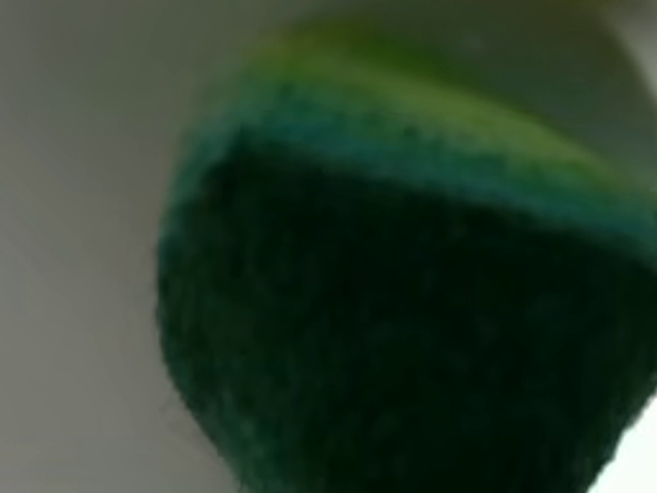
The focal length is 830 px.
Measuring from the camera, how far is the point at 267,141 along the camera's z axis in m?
0.074

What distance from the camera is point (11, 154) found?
78 millimetres

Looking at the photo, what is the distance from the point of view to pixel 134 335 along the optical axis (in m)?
0.087

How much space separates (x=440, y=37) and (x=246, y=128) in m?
0.020

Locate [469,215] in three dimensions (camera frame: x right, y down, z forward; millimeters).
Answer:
(13, -3, 73)

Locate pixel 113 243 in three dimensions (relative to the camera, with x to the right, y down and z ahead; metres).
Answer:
(-0.020, 0.000, 0.082)

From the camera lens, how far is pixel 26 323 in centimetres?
8.5

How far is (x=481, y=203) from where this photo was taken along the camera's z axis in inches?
2.88

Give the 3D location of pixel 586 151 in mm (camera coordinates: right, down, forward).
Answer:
(26, -9, 81)

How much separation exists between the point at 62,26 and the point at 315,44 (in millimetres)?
21

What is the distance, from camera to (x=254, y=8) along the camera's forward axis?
0.073m

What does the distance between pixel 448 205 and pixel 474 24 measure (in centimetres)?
1.7

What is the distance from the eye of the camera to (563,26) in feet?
0.244

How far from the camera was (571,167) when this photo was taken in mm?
78

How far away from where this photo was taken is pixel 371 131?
74 mm

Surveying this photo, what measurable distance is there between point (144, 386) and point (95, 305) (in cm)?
1.1

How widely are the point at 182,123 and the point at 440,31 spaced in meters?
0.025
